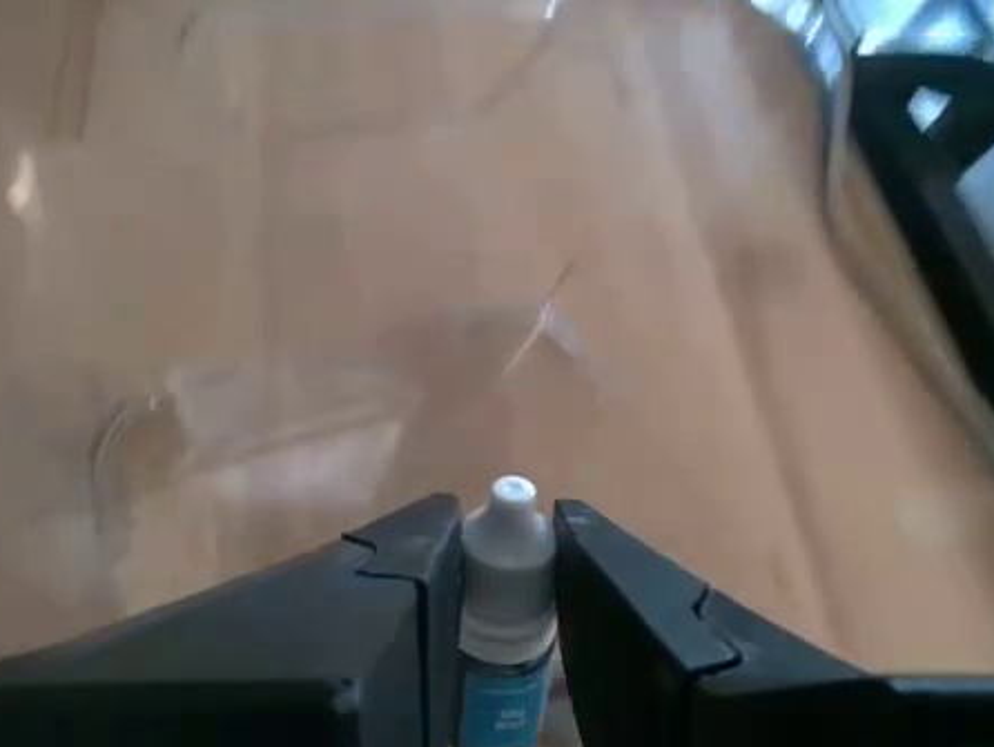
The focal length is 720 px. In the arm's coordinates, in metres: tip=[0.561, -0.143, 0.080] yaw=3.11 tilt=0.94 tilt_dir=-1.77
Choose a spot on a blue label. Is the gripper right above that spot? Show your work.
Blue label: at (502, 710)
Spot straight below the gripper: (513, 523)
Offset right in the picture ≈ -0.002 m
Offset up in the picture ≈ -0.026 m
Picture right, in the arm's axes = (cos(yaw), sin(yaw)) = (cos(3.11), sin(3.11)) = (-1.000, 0.032)
Picture up, in the arm's axes = (-sin(yaw), cos(yaw)) = (-0.032, -1.000)
Move = offset right · picture right + offset up · picture up = -0.002 · (-1.000, 0.032) + (-0.026) · (-0.032, -1.000) = (0.003, 0.026) m
Goal = tip + move = (0.561, -0.143) + (0.003, 0.026) = (0.564, -0.117) m
Distance to move = √(0.003² + 0.026²) = 0.026 m
Lined up (within 0.02 m)? 0.026 ≥ 0.02, so no
